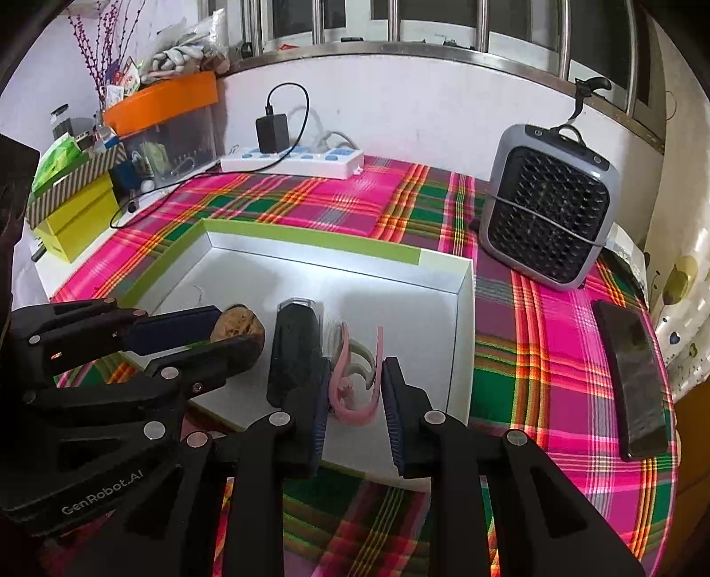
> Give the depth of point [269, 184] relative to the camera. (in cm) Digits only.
36.2
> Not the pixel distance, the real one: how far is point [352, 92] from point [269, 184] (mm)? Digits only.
221
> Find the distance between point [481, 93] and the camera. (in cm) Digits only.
29.5
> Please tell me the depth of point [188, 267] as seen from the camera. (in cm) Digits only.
22.3
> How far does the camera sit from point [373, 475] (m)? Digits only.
0.118
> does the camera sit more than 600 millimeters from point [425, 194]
no
